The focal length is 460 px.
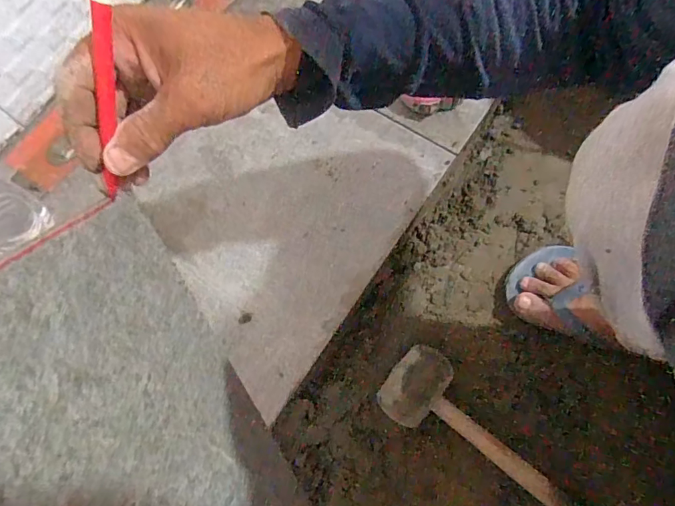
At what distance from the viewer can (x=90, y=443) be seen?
8.97 inches

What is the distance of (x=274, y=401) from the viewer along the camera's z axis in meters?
0.515

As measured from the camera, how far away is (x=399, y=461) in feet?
1.767

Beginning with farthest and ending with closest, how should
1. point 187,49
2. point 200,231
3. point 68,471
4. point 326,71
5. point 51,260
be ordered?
point 200,231 > point 326,71 > point 187,49 > point 51,260 > point 68,471

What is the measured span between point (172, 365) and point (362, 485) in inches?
12.88

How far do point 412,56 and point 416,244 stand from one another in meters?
0.284

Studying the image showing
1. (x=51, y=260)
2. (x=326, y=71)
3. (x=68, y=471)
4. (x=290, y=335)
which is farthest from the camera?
(x=290, y=335)

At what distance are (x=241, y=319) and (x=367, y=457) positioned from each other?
0.733 ft

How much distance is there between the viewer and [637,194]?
17.2 centimetres

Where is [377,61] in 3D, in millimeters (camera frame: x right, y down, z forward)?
(29, -129, 327)

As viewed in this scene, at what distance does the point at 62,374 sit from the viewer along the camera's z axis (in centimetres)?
22.8

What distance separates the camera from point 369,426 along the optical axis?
1.781 feet

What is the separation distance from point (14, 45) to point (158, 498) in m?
0.619

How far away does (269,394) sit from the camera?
0.518 m

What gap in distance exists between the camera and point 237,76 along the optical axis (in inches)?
11.29

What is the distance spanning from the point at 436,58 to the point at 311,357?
1.104 ft

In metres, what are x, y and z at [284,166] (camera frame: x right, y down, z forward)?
(-0.065, -0.108, 0.612)

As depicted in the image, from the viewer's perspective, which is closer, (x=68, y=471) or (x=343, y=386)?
(x=68, y=471)

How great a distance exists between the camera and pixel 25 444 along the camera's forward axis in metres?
0.198

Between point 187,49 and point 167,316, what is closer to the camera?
point 187,49

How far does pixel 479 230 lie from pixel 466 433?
25.8cm

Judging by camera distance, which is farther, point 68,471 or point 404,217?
point 404,217

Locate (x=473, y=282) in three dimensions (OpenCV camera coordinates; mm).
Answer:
(177, 39, 589)
